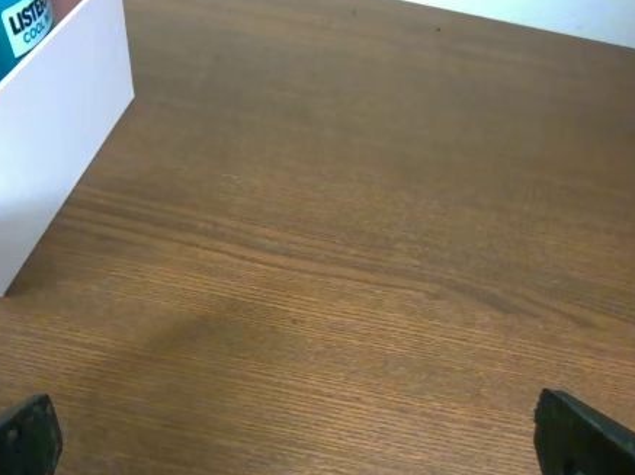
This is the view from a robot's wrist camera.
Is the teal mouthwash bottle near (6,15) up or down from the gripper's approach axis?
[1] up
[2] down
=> 1
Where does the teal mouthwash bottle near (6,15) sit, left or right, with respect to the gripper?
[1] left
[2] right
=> 1
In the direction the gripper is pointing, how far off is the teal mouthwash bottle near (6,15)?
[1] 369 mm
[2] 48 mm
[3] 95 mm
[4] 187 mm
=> 4
